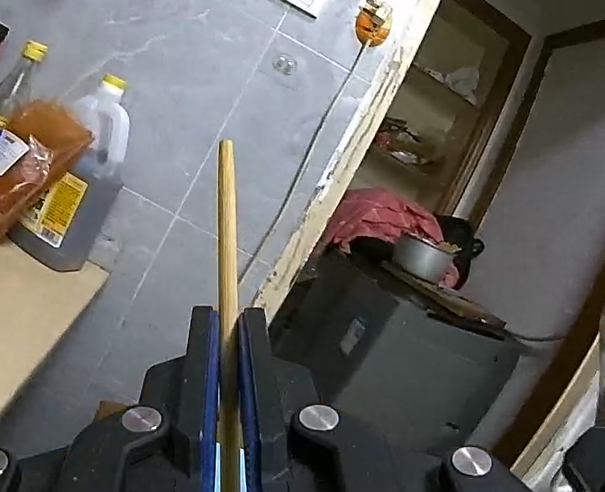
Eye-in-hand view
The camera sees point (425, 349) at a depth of 120.2 centimetres.
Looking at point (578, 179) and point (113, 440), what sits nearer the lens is point (113, 440).
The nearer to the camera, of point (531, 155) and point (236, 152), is point (236, 152).
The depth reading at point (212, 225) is 68.8 centimetres.
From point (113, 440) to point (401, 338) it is 115.2 centimetres.
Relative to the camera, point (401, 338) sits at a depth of 117.4 centimetres.
